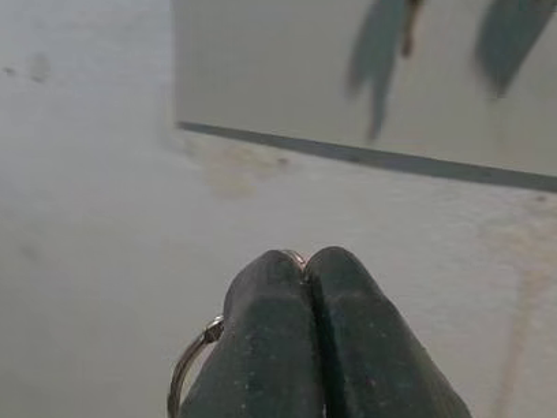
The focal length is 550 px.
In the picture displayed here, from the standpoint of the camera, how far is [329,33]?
1.177ft

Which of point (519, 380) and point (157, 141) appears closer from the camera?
point (519, 380)

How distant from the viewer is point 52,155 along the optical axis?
1.686ft

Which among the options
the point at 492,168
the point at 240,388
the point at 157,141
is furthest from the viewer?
the point at 157,141

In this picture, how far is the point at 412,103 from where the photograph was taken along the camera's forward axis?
1.144ft

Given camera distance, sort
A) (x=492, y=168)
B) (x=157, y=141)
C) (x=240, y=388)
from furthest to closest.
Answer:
(x=157, y=141), (x=492, y=168), (x=240, y=388)

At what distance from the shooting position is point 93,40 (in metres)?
0.449

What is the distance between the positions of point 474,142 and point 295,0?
0.143 meters

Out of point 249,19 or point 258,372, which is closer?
point 258,372

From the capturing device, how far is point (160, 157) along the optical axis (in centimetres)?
45.6

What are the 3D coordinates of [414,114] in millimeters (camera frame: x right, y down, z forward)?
(83, -58, 350)

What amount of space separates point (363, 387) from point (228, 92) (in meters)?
0.364

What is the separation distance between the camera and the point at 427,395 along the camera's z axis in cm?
6.2

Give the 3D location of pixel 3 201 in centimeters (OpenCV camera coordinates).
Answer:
(-28.8, -0.8, 56.8)

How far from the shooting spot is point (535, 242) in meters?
0.344

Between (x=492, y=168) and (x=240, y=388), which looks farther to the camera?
(x=492, y=168)

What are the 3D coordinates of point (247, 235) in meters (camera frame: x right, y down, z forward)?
(-0.025, 0.022, 0.442)

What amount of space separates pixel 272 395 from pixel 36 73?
1.645 feet

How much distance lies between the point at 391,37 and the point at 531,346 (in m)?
0.218

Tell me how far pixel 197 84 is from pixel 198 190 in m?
0.084

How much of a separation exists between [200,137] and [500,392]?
11.29 inches

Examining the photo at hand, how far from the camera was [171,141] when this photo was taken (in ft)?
1.462

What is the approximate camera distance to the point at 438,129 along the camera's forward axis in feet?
1.139
